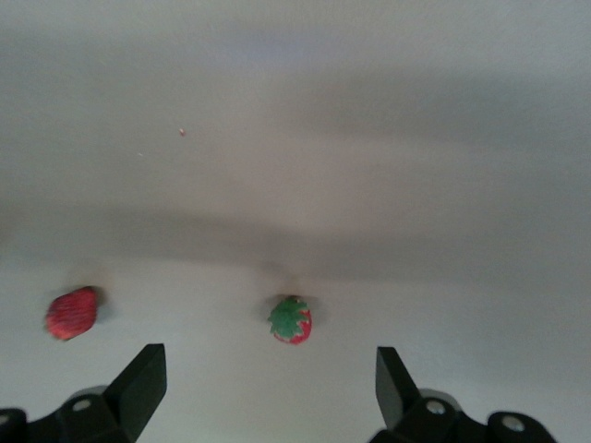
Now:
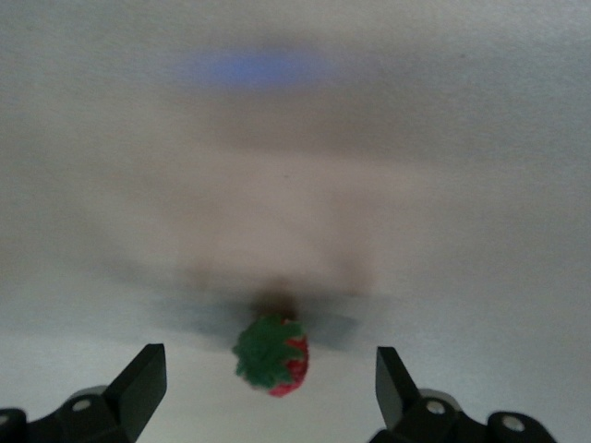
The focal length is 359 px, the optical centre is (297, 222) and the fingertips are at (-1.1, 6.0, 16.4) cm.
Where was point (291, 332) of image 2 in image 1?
[301, 307]
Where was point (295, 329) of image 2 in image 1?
[303, 305]
